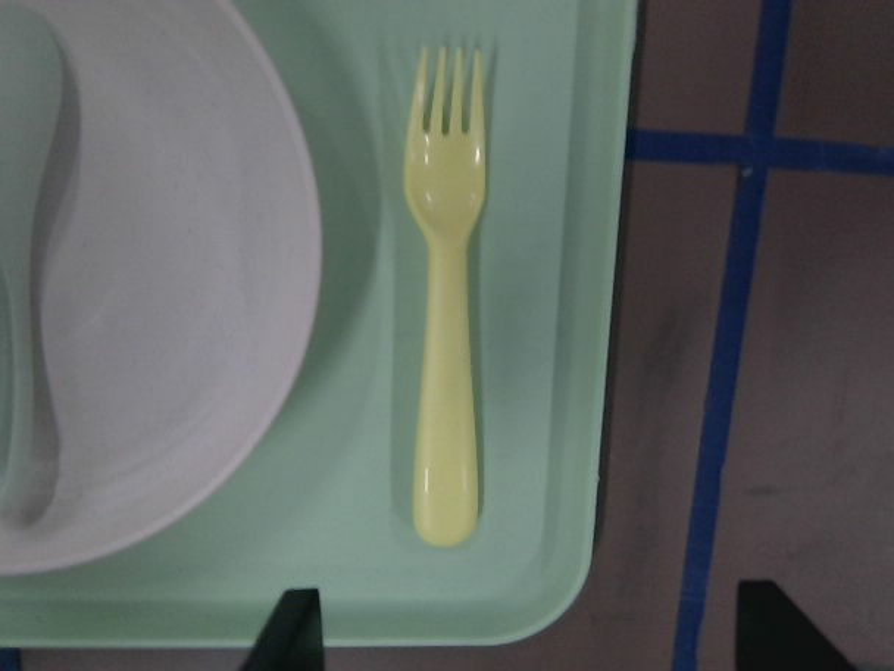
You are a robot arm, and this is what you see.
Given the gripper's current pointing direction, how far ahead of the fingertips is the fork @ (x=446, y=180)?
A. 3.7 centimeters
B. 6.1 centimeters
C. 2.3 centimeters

B

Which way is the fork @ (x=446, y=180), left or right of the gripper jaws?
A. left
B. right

A

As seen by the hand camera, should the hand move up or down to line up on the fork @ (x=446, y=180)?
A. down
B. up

B

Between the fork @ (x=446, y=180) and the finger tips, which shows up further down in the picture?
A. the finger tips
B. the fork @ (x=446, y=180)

A

